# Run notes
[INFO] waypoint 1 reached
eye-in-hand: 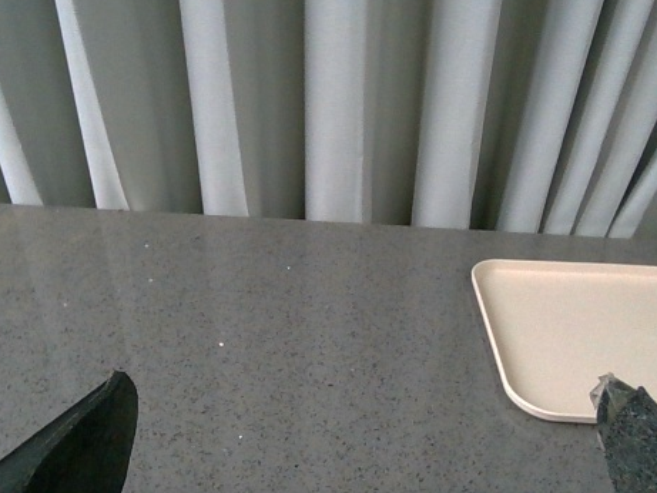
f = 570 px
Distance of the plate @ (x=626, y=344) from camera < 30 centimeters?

No.

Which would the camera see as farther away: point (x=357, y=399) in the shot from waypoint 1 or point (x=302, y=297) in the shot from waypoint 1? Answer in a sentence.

Point (x=302, y=297) in the shot from waypoint 1, it's more distant.

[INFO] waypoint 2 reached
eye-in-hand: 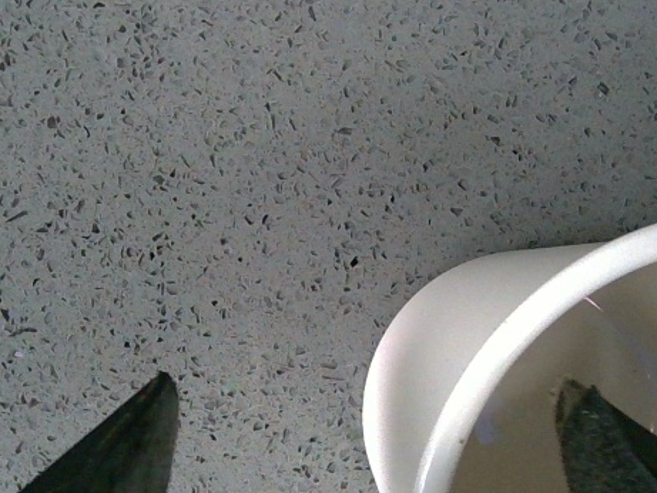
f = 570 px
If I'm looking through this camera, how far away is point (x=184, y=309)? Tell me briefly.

About 15.1 centimeters from the camera.

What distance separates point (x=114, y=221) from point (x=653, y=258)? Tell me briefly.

approx 12.5 centimeters

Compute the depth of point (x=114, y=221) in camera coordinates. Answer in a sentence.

I'd say 15.0 centimeters.

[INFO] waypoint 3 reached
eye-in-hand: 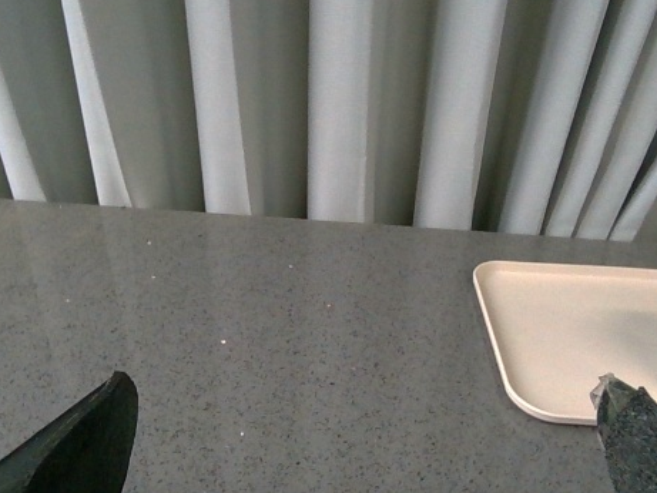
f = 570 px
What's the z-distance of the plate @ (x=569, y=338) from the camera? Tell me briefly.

50.7 centimeters or so.

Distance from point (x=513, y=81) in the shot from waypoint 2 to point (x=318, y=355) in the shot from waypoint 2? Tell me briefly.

9.3 centimeters or so.

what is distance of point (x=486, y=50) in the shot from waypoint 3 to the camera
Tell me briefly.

Depth: 57.5 centimeters.

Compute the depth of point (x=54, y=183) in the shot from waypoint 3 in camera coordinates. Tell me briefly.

Roughly 71.9 centimeters.

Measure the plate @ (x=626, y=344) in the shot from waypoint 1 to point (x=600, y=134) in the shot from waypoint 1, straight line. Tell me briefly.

Just about 22.8 centimeters.

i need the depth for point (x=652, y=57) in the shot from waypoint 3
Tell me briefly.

56.3 centimeters, roughly.

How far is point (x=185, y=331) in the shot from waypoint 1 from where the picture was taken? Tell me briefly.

About 49.6 centimeters from the camera.

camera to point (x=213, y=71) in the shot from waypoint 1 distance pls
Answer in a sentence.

Point (x=213, y=71) in the shot from waypoint 1 sits about 60.7 centimeters away.

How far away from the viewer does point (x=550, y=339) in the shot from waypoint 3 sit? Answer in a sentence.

I'd say 50.4 centimeters.

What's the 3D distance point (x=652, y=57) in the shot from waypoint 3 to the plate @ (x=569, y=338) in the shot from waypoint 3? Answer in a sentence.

That's roughly 28.6 centimeters.

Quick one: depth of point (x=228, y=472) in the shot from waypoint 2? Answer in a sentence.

I'd say 15.1 centimeters.

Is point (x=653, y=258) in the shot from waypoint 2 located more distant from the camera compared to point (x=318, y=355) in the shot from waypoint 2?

No.

